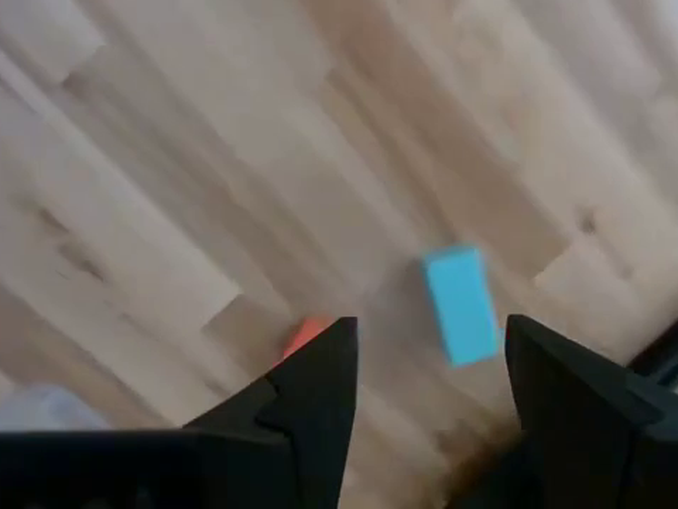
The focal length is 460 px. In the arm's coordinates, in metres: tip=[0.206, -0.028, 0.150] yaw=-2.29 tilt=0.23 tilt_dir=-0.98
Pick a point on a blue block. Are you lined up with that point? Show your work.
Blue block: pixel (452, 266)
Where the gripper would land: (396, 249)
Offset right in the picture ≈ 0.029 m
Offset up in the picture ≈ -0.007 m
Picture right, in the arm's axes = (cos(yaw), sin(yaw)) = (cos(-2.29), sin(-2.29)) = (-0.659, -0.752)
Picture up, in the arm's axes = (-sin(yaw), cos(yaw)) = (0.752, -0.659)
Move = offset right × picture right + offset up × picture up = 0.029 × (-0.659, -0.752) + (-0.007) × (0.752, -0.659) = (-0.024, -0.017) m
Target = tip + move = (0.206, -0.028) + (-0.024, -0.017) = (0.182, -0.045) m
Distance to move = √((-0.024)² + (-0.017)²) = 0.029 m
Lined up (within 0.02 m)? 0.029 ≥ 0.02, so no
